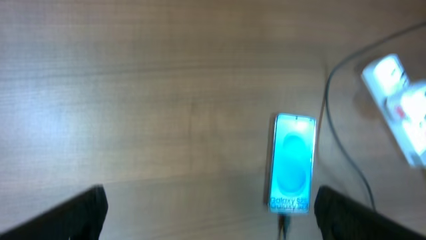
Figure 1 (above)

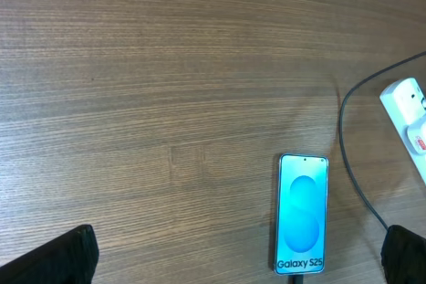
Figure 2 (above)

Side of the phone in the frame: right.
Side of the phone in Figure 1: right.
